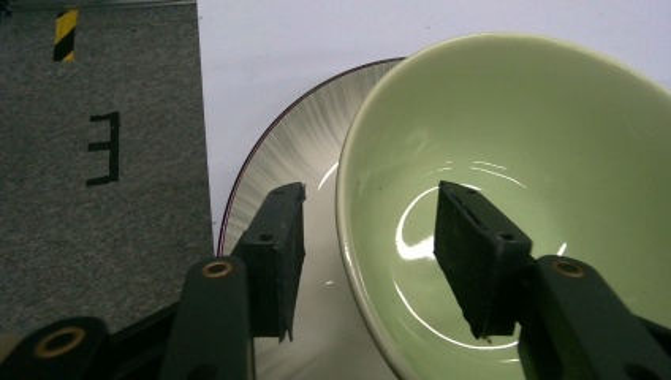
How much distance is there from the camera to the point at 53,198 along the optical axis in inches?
29.29

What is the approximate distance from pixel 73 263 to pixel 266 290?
2.709 feet

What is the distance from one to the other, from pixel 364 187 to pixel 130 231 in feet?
2.50

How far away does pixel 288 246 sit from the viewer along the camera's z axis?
0.240ft

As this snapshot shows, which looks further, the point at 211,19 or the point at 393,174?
the point at 211,19

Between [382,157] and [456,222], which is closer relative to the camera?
[456,222]

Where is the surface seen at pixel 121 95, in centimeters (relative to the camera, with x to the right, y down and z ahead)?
(-53.4, -23.5, 85.3)

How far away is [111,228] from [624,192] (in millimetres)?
843

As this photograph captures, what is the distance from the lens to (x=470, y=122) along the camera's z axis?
13.5cm

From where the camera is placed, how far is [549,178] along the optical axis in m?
0.14

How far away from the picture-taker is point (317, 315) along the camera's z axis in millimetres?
133

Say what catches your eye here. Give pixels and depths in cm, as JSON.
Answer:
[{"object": "bowl", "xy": [537, 143], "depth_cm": 13.5}, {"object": "plate", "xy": [293, 143], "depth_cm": 14.5}]

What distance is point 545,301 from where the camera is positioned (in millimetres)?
58

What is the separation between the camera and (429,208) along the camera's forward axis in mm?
148

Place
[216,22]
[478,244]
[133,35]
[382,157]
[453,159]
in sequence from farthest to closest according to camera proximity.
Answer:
1. [133,35]
2. [216,22]
3. [453,159]
4. [382,157]
5. [478,244]

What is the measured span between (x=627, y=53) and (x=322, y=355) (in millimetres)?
255

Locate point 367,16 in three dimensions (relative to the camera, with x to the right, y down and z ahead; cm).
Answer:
(2.0, -10.4, 20.5)

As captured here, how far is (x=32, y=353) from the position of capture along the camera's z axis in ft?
0.15
